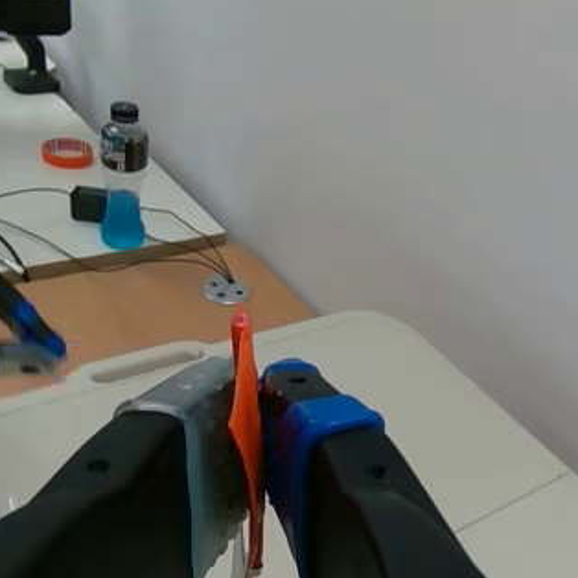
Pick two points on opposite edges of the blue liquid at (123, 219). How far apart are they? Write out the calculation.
Physical size ≈ 9.1 cm
Opposite edges: (123, 190), (123, 249)
Size in the image = 249 − 190 = 59 px
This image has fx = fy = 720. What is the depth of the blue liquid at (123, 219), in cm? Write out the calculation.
Depth = focal length × physical size ÷ size in the image = 720 × 9.1 ÷ 59 = 111.1 cm
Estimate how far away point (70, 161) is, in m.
1.300
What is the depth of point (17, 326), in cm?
32.4
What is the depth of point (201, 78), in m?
1.187
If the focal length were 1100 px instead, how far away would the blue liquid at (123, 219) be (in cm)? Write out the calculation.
Depth = focal length × physical size ÷ size in the image = 1100 × 9.1 ÷ 59 = 169.7 cm
